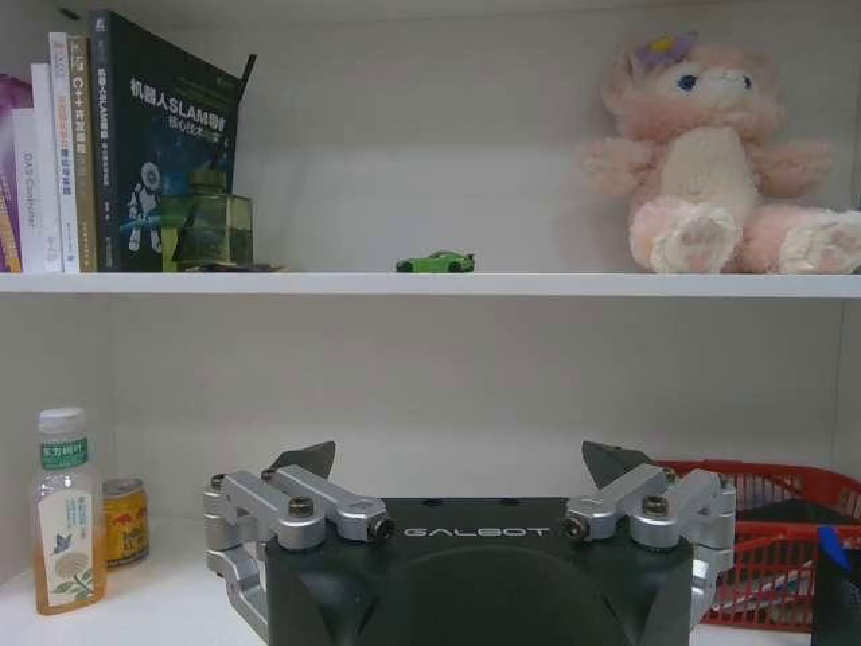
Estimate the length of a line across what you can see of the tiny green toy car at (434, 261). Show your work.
True size ≈ 7.8 cm
Edge pixels: (398, 261), (474, 261)
Apparent size = 474 − 398 = 76 px
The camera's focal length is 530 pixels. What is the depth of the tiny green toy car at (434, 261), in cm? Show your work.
Depth = focal length × true size / apparent size = 530 × 7.8 / 76 = 54.4 cm
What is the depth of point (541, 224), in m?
0.67
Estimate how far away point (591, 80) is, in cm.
64.4
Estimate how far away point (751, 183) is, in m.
0.53
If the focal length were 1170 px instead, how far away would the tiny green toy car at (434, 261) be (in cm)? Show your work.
Depth = focal length × true size / apparent size = 1170 × 7.8 / 76 = 120.1 cm
